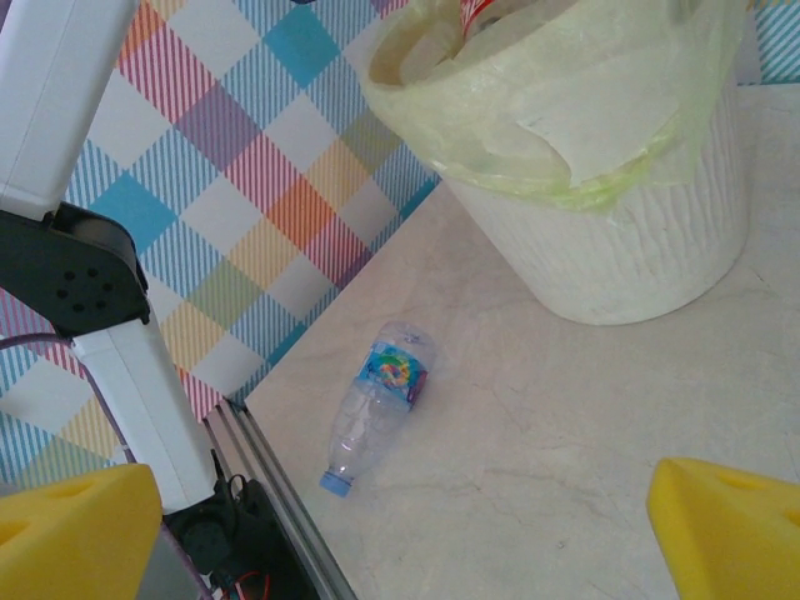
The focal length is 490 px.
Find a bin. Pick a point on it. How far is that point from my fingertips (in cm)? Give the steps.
Where the fingertips would meet: pixel (401, 486), depth ≈ 9.3 cm
Bin: pixel (609, 196), depth ≈ 33.8 cm
Ahead = object depth − fingertip depth = 33.8 − 9.3 = 24.5 cm
Right of the fingertips ≈ 14.7 cm
Down from the fingertips ≈ -10.8 cm
Straight-line distance = √(ahead² + right² + down²) = √(24.5² + 14.7² + (-10.8)²) = 30.5 cm
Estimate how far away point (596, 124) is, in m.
0.296
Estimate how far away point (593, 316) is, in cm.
47.5
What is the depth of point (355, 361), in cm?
67.1
